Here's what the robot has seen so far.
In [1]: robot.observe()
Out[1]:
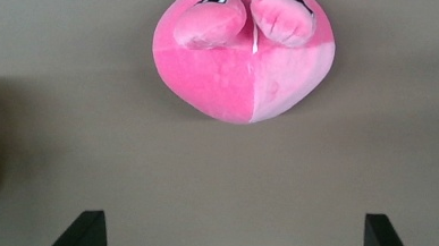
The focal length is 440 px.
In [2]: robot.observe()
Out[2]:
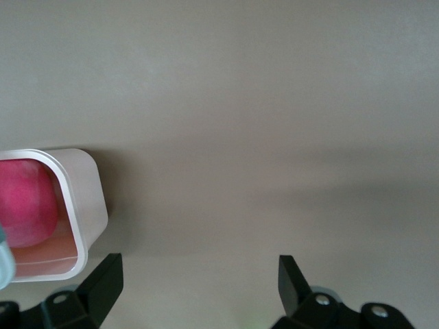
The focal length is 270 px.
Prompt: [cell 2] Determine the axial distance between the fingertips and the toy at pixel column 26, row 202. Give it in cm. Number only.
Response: 28.2

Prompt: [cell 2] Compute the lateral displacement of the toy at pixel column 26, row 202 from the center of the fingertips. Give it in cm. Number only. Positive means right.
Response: -31.6

